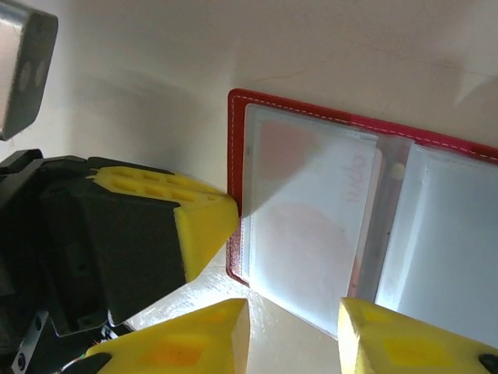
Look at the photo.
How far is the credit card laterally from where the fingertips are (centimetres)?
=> 0.3 centimeters right
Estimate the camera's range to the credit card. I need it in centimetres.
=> 15.2 centimeters
